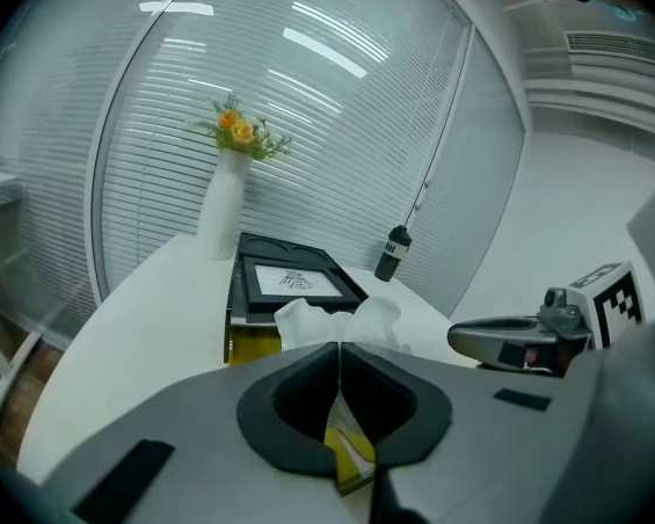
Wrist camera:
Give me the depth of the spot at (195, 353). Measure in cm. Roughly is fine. I'd estimate 16 centimeters.
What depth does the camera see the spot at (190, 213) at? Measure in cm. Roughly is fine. About 41 centimeters from the camera.
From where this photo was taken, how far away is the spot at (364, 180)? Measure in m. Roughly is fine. Somewhere near 0.55 meters.
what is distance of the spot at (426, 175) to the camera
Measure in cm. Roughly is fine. I'd estimate 61 centimeters.
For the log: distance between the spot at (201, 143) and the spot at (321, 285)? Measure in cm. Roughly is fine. Just about 47 centimeters.
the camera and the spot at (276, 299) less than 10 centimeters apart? No
